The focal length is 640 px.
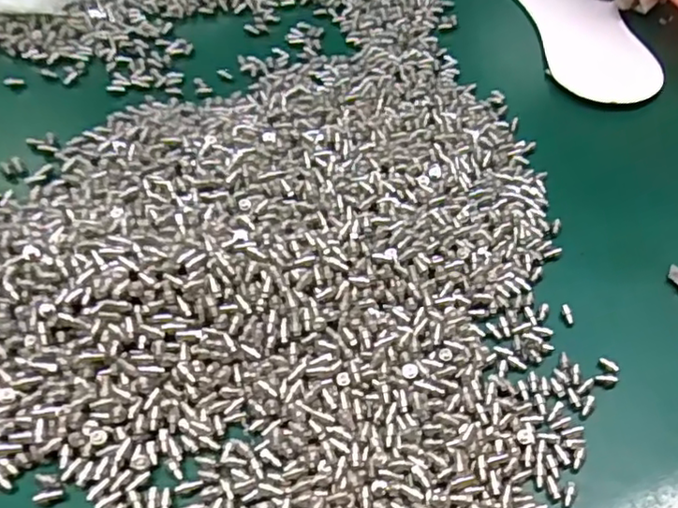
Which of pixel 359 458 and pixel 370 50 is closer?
pixel 359 458

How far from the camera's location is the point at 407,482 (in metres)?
0.24

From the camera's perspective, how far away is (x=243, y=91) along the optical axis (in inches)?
16.80

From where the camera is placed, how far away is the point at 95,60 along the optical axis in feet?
1.50

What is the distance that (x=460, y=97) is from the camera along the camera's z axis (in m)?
0.41

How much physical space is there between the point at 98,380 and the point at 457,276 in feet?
0.52

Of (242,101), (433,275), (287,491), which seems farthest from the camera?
(242,101)

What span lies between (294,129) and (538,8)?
225mm

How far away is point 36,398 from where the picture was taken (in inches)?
11.25

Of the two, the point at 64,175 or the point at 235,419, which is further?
the point at 64,175

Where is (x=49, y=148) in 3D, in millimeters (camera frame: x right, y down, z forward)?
(-152, -55, 401)

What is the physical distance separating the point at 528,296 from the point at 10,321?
228 mm

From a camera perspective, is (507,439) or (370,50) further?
(370,50)

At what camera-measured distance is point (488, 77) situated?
420 millimetres

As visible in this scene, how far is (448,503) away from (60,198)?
25.0 cm

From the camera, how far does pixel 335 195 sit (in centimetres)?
33.5

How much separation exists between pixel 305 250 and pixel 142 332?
76mm

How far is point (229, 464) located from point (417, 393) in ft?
0.26

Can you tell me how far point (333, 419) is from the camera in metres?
0.26

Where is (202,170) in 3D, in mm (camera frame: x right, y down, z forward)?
(-66, -41, 360)

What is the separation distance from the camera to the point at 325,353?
0.923 feet

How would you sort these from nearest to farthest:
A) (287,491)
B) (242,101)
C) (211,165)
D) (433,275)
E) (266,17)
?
(287,491) < (433,275) < (211,165) < (242,101) < (266,17)

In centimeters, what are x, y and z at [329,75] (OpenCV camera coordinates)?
(-0.2, -11.1, 42.6)
